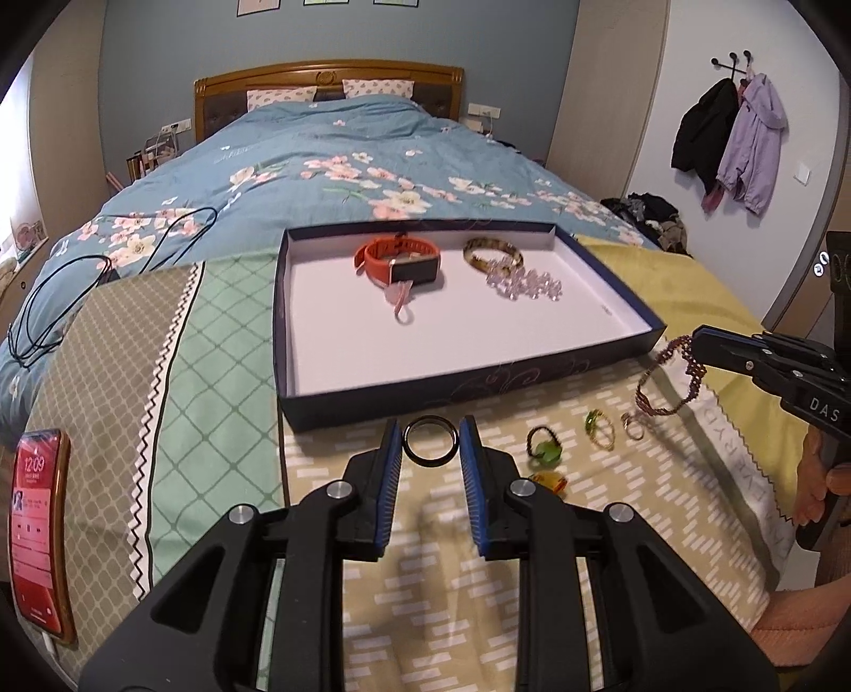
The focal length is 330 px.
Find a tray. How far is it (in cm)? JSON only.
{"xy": [373, 397], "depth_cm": 16.0}
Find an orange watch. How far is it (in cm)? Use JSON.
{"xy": [399, 260], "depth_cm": 24.8}
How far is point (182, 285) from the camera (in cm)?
23.7
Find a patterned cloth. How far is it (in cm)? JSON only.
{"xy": [426, 533], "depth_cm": 13.4}
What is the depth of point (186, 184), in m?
0.699
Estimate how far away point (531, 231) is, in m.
0.348
